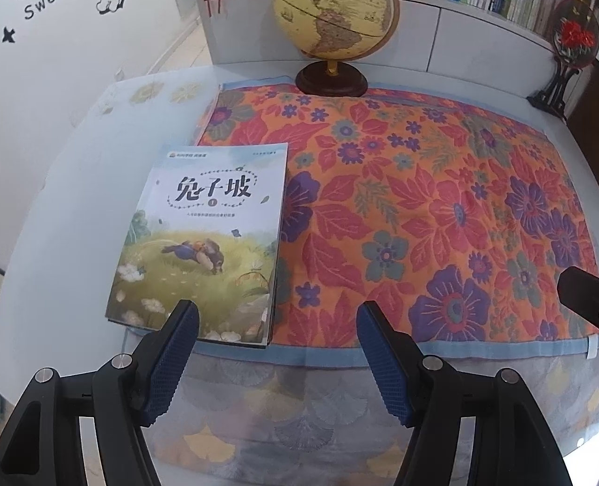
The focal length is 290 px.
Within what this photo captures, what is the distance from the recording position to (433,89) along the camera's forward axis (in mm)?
502

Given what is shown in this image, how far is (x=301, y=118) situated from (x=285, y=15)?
0.565 feet

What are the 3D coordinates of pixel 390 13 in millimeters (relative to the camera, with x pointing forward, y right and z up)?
(323, 152, 351)

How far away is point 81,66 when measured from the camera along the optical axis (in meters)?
1.074

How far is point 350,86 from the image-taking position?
0.466m

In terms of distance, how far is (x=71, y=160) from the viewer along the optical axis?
0.437 m

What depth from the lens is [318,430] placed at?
0.243 m

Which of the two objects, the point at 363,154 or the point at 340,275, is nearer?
the point at 340,275

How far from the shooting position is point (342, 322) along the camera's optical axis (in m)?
0.292

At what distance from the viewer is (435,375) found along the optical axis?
0.068 meters

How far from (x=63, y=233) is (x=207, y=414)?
0.371 m

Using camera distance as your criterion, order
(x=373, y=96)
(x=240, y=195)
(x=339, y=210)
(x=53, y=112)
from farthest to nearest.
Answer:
(x=53, y=112) → (x=373, y=96) → (x=339, y=210) → (x=240, y=195)

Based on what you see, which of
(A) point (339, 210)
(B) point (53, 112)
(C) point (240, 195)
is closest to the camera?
(C) point (240, 195)

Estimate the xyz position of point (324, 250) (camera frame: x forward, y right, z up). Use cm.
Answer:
(32.7, 2.8, -0.9)

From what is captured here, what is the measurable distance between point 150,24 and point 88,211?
91.00 inches

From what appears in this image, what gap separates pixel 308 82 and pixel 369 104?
0.122 metres

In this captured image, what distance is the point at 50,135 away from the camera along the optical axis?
98.5 cm

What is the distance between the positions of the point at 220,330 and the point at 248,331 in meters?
0.026

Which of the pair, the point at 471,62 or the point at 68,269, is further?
the point at 471,62

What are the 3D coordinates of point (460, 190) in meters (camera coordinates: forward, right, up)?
(0.366, 0.236, 0.072)

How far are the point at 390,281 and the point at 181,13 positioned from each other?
3.151m

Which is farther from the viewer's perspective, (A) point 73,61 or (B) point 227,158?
(A) point 73,61

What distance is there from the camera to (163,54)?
75.62 inches
